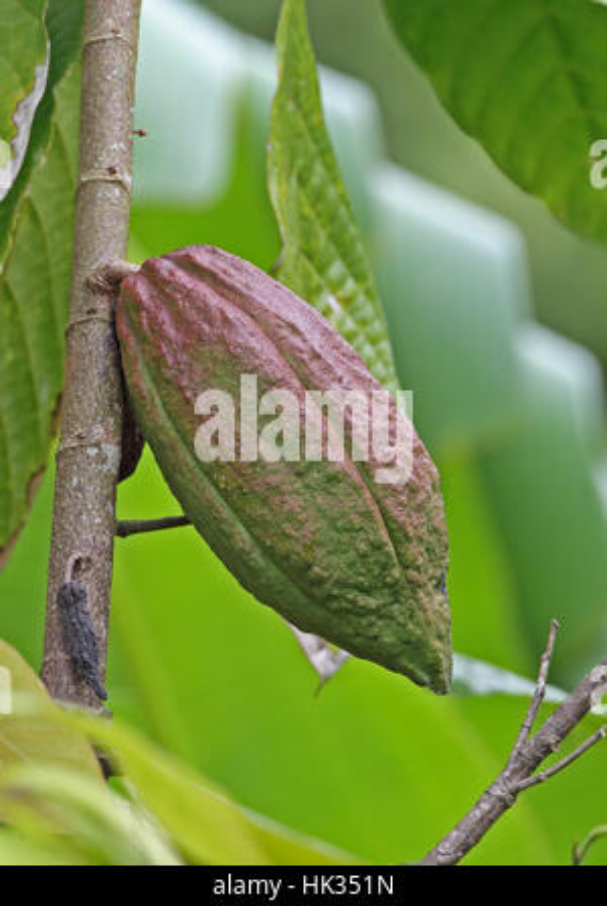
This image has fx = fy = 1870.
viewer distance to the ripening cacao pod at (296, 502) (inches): 24
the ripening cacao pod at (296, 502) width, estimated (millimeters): 79
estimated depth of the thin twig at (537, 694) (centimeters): 62
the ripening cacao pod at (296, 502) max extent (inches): 7
